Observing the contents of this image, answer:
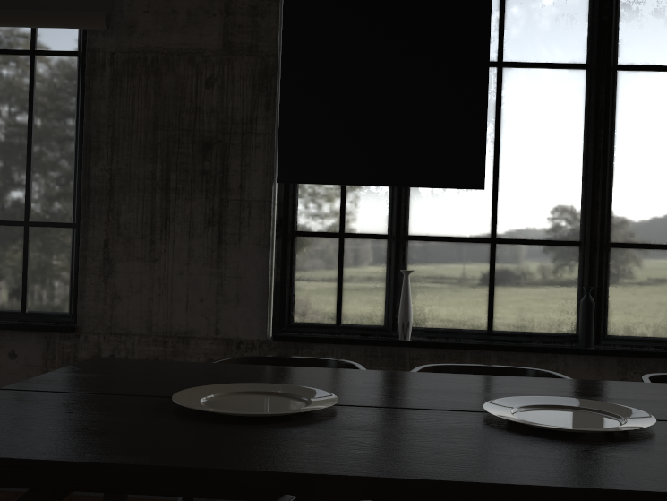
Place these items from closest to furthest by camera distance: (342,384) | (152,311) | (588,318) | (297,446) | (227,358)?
1. (297,446)
2. (342,384)
3. (227,358)
4. (588,318)
5. (152,311)

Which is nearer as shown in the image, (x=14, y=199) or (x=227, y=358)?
(x=227, y=358)

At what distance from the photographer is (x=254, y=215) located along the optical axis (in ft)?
15.3

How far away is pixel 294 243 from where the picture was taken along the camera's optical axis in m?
4.74

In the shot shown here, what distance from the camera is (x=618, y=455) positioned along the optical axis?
202cm

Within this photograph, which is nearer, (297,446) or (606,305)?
(297,446)

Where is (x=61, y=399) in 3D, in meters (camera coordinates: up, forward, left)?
(-0.47, 2.56, 0.86)

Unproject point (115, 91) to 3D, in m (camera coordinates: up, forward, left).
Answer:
(0.93, 4.75, 1.29)

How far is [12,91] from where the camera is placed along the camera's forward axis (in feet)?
16.1

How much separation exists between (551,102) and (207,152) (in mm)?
2038

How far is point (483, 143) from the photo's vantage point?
4.56 meters

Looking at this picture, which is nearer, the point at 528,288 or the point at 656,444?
the point at 656,444

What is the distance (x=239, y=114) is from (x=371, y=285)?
127 cm

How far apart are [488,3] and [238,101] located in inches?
61.3

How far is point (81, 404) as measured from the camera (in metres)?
2.48

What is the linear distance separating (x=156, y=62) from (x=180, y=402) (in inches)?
112

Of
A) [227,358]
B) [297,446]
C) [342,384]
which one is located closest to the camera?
[297,446]

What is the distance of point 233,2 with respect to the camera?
4.69 metres

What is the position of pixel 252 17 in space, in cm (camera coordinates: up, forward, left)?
(136, 468, 47)

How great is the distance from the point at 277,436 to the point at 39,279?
10.6ft

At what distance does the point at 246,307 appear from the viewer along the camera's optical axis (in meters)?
4.67

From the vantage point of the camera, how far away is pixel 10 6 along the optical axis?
4754mm

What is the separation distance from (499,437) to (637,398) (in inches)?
37.7
